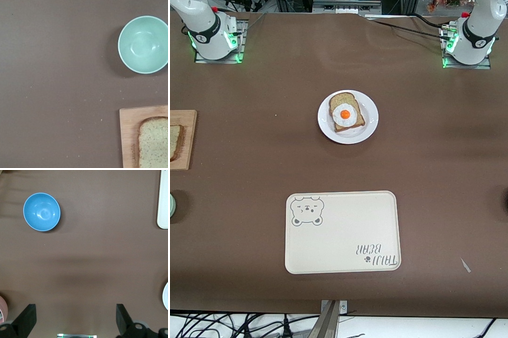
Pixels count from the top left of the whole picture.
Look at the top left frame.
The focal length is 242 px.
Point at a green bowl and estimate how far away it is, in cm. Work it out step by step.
Position in the image: (146, 44)
Opposite edges: (146, 15), (146, 73)
Apparent size = 73 - 15 = 58 px
Actual size ≈ 12.2 cm
Depth = focal length · actual size / apparent size = 242 · 12.2 / 58 = 50.9 cm
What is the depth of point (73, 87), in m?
0.578
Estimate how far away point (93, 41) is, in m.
0.561
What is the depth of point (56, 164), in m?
0.610
